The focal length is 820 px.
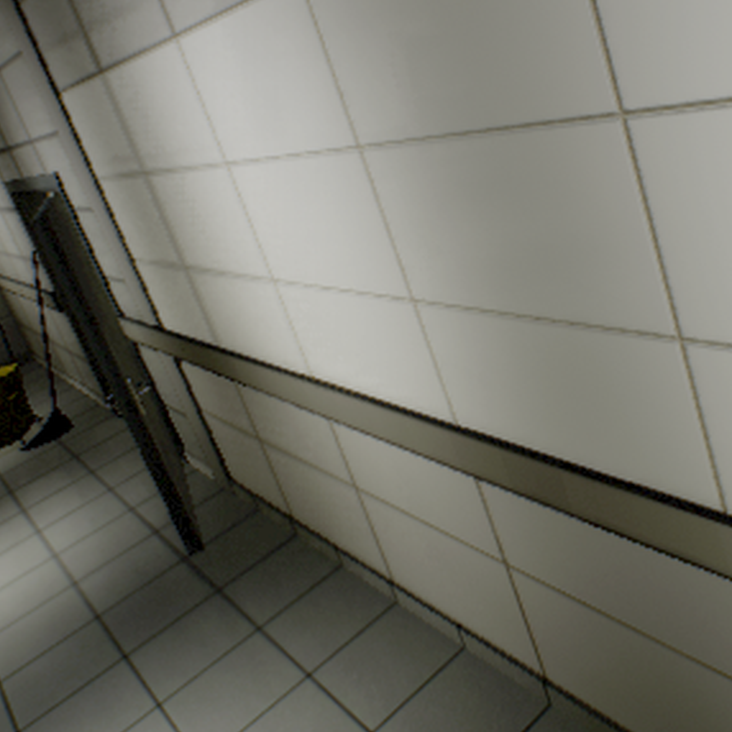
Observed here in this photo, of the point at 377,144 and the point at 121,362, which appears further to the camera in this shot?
the point at 121,362

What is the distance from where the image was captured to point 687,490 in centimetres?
191

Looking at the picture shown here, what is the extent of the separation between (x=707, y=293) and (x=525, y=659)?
1988 mm

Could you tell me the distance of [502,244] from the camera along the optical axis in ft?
6.63

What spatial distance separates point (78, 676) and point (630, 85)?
158 inches

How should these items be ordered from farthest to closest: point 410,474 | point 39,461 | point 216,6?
point 39,461 → point 410,474 → point 216,6

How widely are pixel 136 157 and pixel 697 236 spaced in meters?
3.16

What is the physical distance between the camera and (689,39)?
130 cm

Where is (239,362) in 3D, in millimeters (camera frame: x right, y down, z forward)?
(-577, -50, 4074)

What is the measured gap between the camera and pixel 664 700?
2478 millimetres

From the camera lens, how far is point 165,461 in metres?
4.83

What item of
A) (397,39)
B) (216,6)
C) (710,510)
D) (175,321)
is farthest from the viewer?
(175,321)

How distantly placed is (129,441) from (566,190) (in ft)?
19.1

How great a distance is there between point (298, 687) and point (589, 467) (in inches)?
80.2

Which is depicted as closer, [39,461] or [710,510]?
[710,510]

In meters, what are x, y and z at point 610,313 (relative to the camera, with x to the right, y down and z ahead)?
(0.57, -0.13, 1.82)

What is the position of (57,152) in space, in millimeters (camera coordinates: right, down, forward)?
(-1871, -1357, 5212)

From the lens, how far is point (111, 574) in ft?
17.0

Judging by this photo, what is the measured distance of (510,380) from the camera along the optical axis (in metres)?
2.30

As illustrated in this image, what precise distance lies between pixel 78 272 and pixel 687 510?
3.57 meters

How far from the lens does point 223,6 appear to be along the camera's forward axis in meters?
2.60

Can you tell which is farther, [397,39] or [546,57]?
[397,39]

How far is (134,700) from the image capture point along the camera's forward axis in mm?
4087
